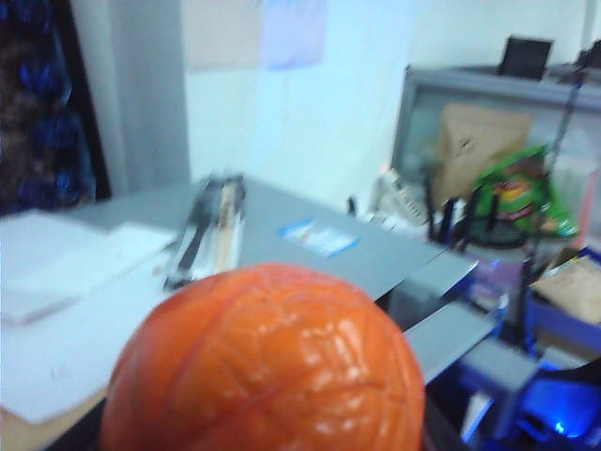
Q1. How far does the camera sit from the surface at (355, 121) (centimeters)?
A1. around 91.2cm

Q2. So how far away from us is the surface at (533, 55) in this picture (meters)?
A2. around 1.415m

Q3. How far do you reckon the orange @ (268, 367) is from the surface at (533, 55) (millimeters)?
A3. around 1651mm

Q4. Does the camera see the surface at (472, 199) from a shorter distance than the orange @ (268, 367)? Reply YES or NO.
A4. NO

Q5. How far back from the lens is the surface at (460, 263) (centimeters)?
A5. around 36.8cm

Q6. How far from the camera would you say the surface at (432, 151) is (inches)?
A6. around 47.1in

